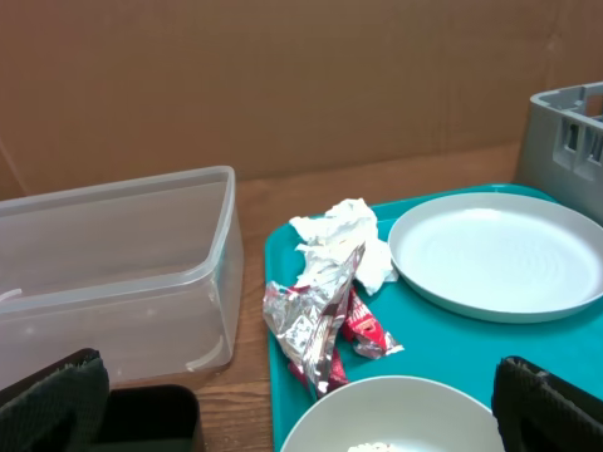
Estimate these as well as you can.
sideways + vertical offset from gripper axis to the bowl seen at (405, 412)
right: 5.8 centimetres; down: 12.0 centimetres
Approach-axis distance from fingertips to the bowl seen at (405, 412), please.
approximately 8.7 centimetres
Along the approach vector, what's the offset from the TCP to the foil wrapper seen at (304, 309)?
approximately 16.3 centimetres
